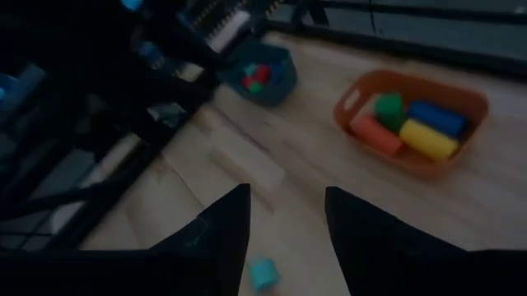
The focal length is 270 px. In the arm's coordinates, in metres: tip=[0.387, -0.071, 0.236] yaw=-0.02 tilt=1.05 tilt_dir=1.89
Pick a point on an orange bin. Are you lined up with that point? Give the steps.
Orange bin: pixel (381, 81)
Where the gripper would land if lowered vertically: (393, 279)
Offset right in the picture ≈ 0.051 m (measured parallel to the ground, though from here the point appears left of the landing spot)
Offset up in the picture ≈ 0.237 m
Picture right, in the arm's axes = (cos(yaw), sin(yaw)) = (cos(-0.02), sin(-0.02)) = (1.000, -0.020)
Picture up, in the arm's axes = (-sin(yaw), cos(yaw)) = (0.020, 1.000)
Move = offset right × picture right + offset up × picture up = 0.051 × (1.000, -0.020) + 0.237 × (0.020, 1.000) = (0.056, 0.236) m
New position = tip + move = (0.387, -0.071) + (0.056, 0.236) = (0.443, 0.165) m
Length of the move = √(0.056² + 0.236²) = 0.243 m
Lined up (within 0.02 m)? 0.243 ≥ 0.02, so no
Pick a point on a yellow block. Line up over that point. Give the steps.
Yellow block: pixel (420, 136)
Where the gripper would land if lowered vertically: (393, 279)
Offset right in the picture ≈ 0.071 m
Offset up in the picture ≈ 0.144 m
Picture right, in the arm's axes = (cos(yaw), sin(yaw)) = (cos(-0.02), sin(-0.02)) = (1.000, -0.020)
Picture up, in the arm's axes = (-sin(yaw), cos(yaw)) = (0.020, 1.000)
Move = offset right × picture right + offset up × picture up = 0.071 × (1.000, -0.020) + 0.144 × (0.020, 1.000) = (0.074, 0.143) m
New position = tip + move = (0.387, -0.071) + (0.074, 0.143) = (0.461, 0.072) m
Length of the move = √(0.074² + 0.143²) = 0.161 m
Lined up before moving (within 0.02 m)? 0.161 ≥ 0.02, so no
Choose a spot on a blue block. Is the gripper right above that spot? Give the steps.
Blue block: pixel (447, 122)
Where the gripper would land if lowered vertically: (393, 279)
Offset right in the picture ≈ 0.102 m
Offset up in the picture ≈ 0.154 m
Picture right, in the arm's axes = (cos(yaw), sin(yaw)) = (cos(-0.02), sin(-0.02)) = (1.000, -0.020)
Picture up, in the arm's axes = (-sin(yaw), cos(yaw)) = (0.020, 1.000)
Move = offset right × picture right + offset up × picture up = 0.102 × (1.000, -0.020) + 0.154 × (0.020, 1.000) = (0.105, 0.152) m
New position = tip + move = (0.387, -0.071) + (0.105, 0.152) = (0.492, 0.081) m
Length of the move = √(0.105² + 0.152²) = 0.185 m
Lined up (within 0.02 m)? 0.185 ≥ 0.02, so no
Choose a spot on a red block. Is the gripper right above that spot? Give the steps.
Red block: pixel (262, 75)
Where the gripper would land if lowered vertically: (393, 279)
Offset right in the picture ≈ -0.137 m
Offset up in the picture ≈ 0.356 m
Picture right, in the arm's axes = (cos(yaw), sin(yaw)) = (cos(-0.02), sin(-0.02)) = (1.000, -0.020)
Picture up, in the arm's axes = (-sin(yaw), cos(yaw)) = (0.020, 1.000)
Move = offset right × picture right + offset up × picture up = -0.137 × (1.000, -0.020) + 0.356 × (0.020, 1.000) = (-0.130, 0.359) m
New position = tip + move = (0.387, -0.071) + (-0.130, 0.359) = (0.257, 0.288) m
Length of the move = √((-0.130)² + 0.359²) = 0.382 m
Lined up (within 0.02 m)? 0.382 ≥ 0.02, so no
